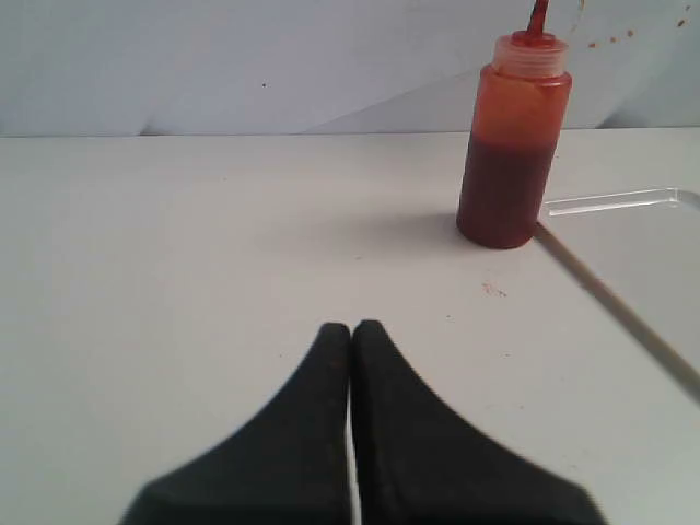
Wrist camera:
Is the spot at <140, 253> farther from the camera than the spot at <673, 79>, or is it the other way around?
(1) the spot at <673, 79>
(2) the spot at <140, 253>
Answer: (1) the spot at <673, 79>
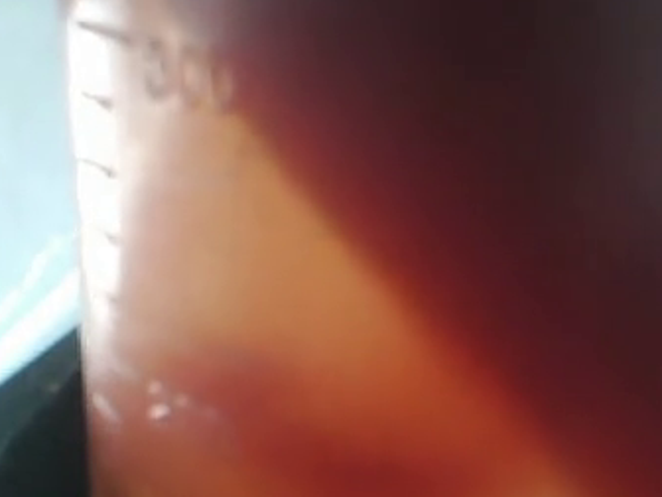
Is the spot at <395, 269> farther from the camera than the spot at <60, 281>, or is it the other way around?
(1) the spot at <395, 269>
(2) the spot at <60, 281>
Answer: (2) the spot at <60, 281>
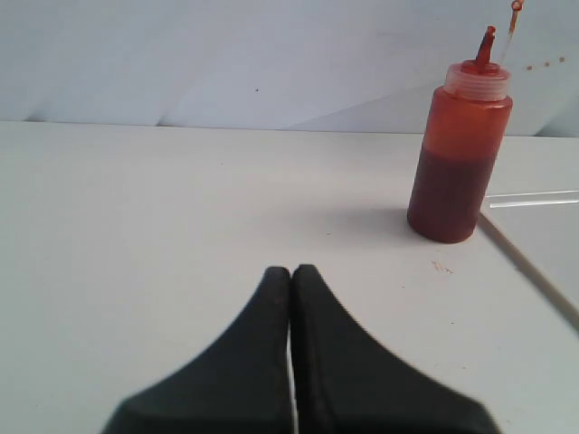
Is the spot at <13, 104> farther from the camera than the spot at <72, 202>, or is it the other way around?
(1) the spot at <72, 202>
(2) the spot at <13, 104>
Answer: (2) the spot at <13, 104>
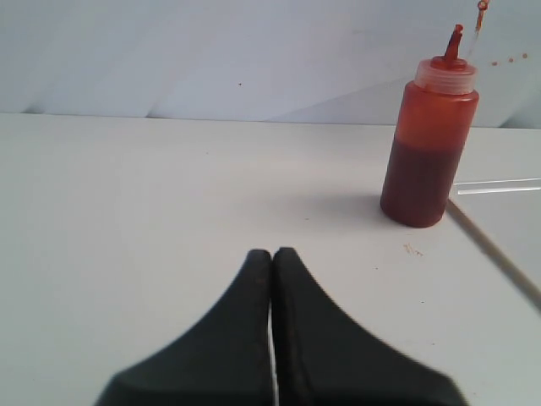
Is the spot at <467, 26> farther from the camera than the spot at <444, 244>, or is it the other way around?
(1) the spot at <467, 26>
(2) the spot at <444, 244>
Answer: (1) the spot at <467, 26>
